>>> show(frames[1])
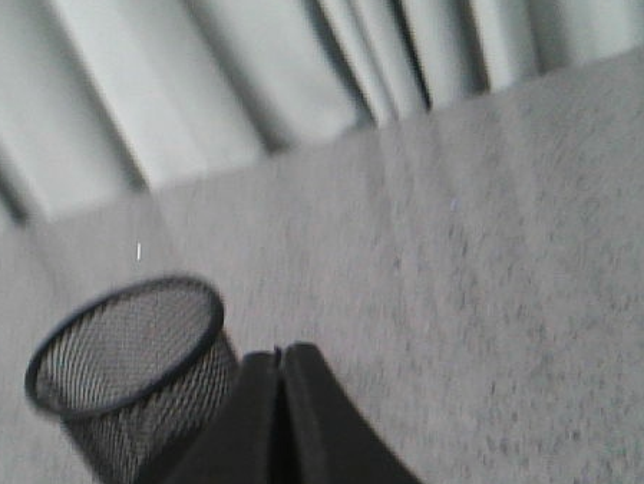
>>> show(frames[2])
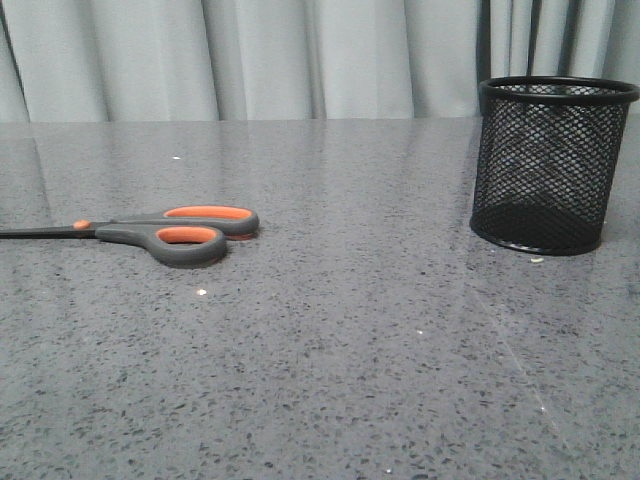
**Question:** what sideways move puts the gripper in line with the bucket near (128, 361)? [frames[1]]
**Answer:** 74 mm left

